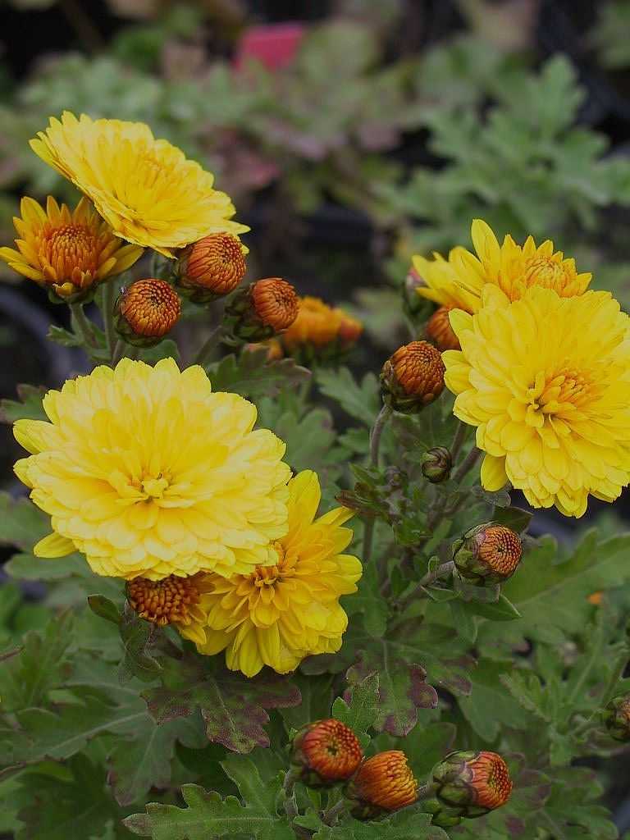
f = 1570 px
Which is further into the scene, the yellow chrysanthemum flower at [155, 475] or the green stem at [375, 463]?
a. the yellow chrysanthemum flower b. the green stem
b
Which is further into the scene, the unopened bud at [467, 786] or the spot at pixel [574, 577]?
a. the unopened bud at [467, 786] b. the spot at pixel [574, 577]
b
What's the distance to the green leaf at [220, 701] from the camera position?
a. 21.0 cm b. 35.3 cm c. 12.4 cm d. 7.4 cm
b
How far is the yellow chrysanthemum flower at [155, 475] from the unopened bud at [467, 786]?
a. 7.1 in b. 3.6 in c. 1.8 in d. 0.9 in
b
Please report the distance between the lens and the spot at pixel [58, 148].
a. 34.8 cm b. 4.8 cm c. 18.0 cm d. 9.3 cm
a
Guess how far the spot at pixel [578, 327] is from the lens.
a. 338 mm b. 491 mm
a
